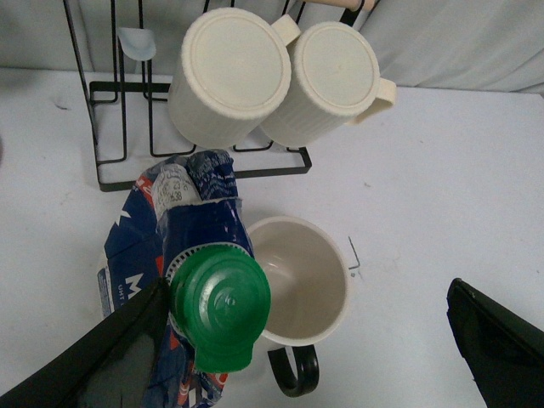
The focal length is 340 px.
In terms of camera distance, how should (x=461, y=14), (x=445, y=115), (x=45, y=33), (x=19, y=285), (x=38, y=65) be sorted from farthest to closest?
(x=445, y=115) > (x=461, y=14) > (x=38, y=65) > (x=45, y=33) > (x=19, y=285)

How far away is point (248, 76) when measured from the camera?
0.224 m

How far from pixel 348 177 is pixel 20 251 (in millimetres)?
341

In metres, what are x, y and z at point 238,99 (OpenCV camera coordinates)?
(-0.022, -0.071, 0.220)

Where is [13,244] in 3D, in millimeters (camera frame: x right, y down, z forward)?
(-210, 28, 272)

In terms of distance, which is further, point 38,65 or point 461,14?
point 461,14

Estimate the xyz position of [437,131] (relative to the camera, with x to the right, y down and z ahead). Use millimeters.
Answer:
(252, -119, 515)

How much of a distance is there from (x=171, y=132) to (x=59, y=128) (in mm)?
106

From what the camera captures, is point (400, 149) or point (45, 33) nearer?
point (45, 33)

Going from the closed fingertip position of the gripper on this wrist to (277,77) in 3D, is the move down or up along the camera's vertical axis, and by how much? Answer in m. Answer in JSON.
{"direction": "up", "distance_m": 0.111}

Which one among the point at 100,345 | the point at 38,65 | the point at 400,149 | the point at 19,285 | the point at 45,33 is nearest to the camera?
the point at 100,345

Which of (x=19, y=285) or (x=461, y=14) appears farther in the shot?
(x=461, y=14)

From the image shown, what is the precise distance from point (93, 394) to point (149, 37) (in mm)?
202

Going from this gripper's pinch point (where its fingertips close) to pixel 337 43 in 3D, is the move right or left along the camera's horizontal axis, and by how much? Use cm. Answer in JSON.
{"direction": "right", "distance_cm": 4.1}

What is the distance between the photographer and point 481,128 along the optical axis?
556 millimetres

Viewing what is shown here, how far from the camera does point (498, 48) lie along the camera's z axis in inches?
18.45

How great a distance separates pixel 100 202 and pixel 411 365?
1.117ft

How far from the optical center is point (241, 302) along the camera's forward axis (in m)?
0.096

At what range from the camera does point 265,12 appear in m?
0.317

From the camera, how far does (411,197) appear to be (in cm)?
44.0

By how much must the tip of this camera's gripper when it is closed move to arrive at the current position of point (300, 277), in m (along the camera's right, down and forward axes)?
(0.018, 0.042, 0.216)

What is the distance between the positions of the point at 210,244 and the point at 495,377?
8.2 cm

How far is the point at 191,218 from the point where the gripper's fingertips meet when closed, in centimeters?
4.2

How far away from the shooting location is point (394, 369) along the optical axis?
331 millimetres

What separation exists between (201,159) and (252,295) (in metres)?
0.057

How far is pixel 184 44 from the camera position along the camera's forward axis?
8.26 inches

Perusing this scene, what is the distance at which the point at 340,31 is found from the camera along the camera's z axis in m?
0.259
